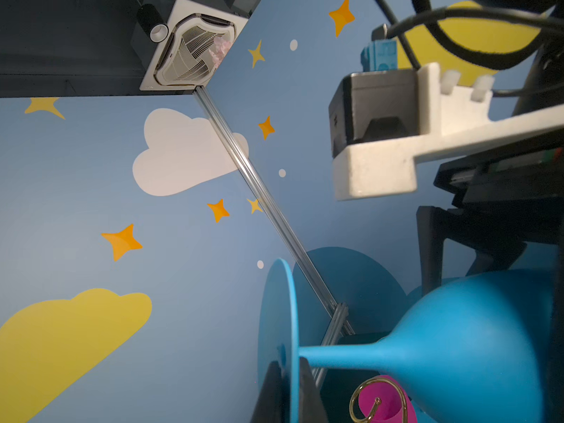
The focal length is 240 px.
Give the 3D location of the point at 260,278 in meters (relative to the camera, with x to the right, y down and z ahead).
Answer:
(-0.063, 0.188, 0.685)

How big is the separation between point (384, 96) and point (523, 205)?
0.07 metres

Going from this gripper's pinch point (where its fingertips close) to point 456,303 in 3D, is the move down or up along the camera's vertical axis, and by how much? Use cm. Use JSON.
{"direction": "up", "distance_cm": 2.1}

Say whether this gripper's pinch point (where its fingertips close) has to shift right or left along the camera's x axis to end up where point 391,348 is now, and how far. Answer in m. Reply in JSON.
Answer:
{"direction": "right", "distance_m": 0.045}

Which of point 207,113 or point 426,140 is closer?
point 426,140

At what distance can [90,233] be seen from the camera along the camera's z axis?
1.450 ft

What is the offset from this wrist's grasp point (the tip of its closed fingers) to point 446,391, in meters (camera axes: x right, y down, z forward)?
(0.067, 0.009, 0.002)

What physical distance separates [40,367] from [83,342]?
5.4 centimetres

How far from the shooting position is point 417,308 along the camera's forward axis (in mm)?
113

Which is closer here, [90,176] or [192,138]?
[90,176]

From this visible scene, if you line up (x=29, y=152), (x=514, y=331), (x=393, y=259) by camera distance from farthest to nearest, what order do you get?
(x=393, y=259) > (x=29, y=152) > (x=514, y=331)

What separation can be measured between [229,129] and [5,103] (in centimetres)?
47.3

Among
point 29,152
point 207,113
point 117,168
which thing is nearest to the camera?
point 29,152

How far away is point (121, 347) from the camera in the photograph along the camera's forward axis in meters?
0.40

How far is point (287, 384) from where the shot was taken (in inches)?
2.91

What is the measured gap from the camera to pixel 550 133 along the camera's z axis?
0.287ft

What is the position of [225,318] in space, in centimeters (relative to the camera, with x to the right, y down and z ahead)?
(-13.8, 24.7, 56.0)

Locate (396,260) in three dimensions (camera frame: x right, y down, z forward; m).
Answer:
(0.339, 0.140, 0.687)

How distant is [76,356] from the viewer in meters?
0.36

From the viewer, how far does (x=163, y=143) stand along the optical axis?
2.059 ft

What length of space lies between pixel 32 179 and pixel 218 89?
507mm

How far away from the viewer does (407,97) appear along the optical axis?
3.81 inches

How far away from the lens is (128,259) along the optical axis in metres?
0.47

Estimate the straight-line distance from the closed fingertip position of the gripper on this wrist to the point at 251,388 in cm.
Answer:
56.9

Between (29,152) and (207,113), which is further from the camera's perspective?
(207,113)

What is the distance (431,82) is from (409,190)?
0.04 m

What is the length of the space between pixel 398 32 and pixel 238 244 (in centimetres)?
61.7
